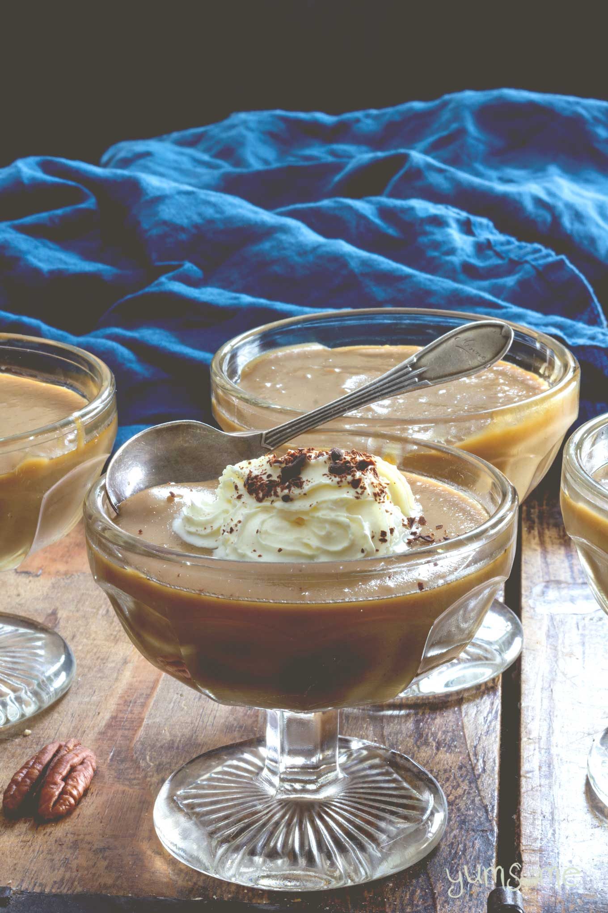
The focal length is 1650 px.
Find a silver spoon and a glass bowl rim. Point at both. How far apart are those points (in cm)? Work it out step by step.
Silver spoon: pixel (223, 449), depth ≈ 41.2 cm
Glass bowl rim: pixel (368, 561), depth ≈ 34.6 cm
Difference across the image ≈ 4.1 cm
Depth difference = 41.2 - 34.6 = 6.6 cm
Total distance = √(difference across the image² + depth difference²) = √(4.1² + 6.6²) = 7.8 cm
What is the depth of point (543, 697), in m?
0.436
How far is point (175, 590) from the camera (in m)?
0.354
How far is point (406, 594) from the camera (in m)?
0.350
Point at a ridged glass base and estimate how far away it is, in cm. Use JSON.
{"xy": [299, 825], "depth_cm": 39.3}
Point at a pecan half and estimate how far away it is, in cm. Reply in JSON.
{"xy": [65, 782], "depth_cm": 39.5}
